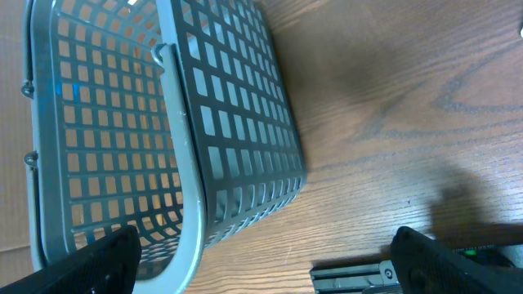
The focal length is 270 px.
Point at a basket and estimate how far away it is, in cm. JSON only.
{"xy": [215, 137], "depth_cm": 20.0}
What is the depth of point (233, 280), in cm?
48.5
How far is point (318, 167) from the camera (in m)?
0.41
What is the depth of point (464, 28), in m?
0.32
